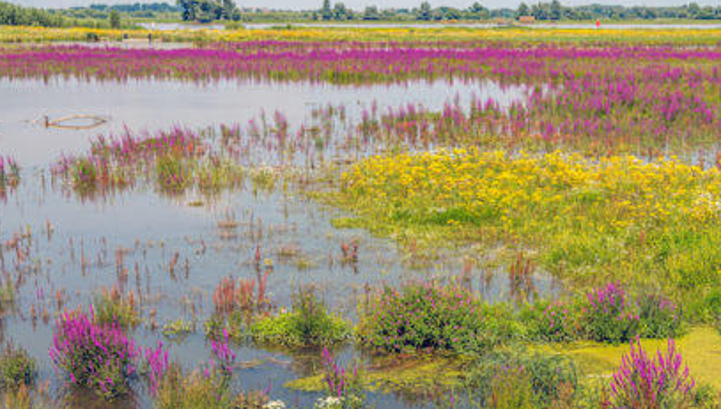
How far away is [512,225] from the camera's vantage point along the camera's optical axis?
15.1m

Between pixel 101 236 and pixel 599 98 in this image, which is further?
pixel 599 98

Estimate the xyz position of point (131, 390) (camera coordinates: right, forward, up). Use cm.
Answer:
(-235, 939, -195)

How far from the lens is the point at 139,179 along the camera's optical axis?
21396mm

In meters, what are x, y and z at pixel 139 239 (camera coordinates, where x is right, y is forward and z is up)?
(-3.75, 15.68, -0.63)

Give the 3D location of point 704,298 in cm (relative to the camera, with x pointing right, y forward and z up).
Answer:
(431, 1045, -117)

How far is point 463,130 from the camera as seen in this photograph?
25938 mm

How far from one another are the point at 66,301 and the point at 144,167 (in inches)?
419

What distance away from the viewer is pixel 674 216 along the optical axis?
14.0m

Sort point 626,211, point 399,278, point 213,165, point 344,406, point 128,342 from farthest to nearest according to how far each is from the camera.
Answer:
point 213,165 → point 626,211 → point 399,278 → point 128,342 → point 344,406

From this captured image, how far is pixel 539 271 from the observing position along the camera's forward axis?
1275 centimetres

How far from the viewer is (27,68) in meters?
51.5

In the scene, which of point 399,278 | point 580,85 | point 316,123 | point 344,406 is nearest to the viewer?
point 344,406

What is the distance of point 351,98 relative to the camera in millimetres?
37081

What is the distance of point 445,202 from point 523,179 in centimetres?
181

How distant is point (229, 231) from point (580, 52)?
44440 millimetres

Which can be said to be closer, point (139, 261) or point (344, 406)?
point (344, 406)

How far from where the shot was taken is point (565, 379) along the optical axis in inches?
333

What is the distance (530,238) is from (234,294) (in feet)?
17.0

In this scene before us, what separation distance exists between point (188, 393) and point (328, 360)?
1602 millimetres

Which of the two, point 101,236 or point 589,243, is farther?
point 101,236

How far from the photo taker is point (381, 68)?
48.8 metres

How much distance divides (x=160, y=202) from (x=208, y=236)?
11.8 feet
